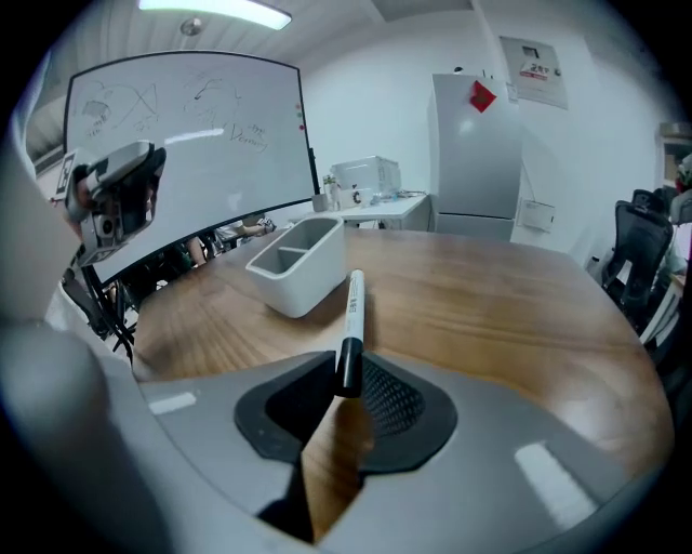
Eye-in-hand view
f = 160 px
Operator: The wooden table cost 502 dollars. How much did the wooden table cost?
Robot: The wooden table cost 502 dollars.
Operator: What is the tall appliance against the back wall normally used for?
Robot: It is normally used for keeping food and drinks cold.
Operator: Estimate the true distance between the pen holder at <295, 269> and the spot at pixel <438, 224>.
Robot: 41.0 inches.
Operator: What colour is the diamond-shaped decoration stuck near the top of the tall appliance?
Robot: The decoration is red.
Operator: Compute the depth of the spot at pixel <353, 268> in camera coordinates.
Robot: 11.0 inches.
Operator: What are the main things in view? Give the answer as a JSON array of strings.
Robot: ["gripper", "marker", "two-compartment container", "wooden table", "whiteboard", "refrigerator", "office chair", "ceiling light", "wall poster"]
